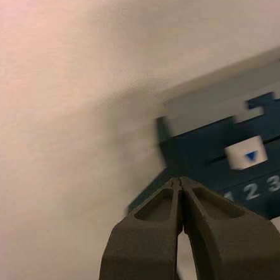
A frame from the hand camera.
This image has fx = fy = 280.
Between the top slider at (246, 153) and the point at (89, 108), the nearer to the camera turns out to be the top slider at (246, 153).
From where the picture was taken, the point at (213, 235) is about 0.077m away.
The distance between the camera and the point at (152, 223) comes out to 0.085m.
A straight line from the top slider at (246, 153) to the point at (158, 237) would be 0.089m long.
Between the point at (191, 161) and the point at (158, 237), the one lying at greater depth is the point at (191, 161).
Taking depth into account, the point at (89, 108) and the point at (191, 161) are 0.116m apart.
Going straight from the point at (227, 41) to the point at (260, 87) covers 0.090m.
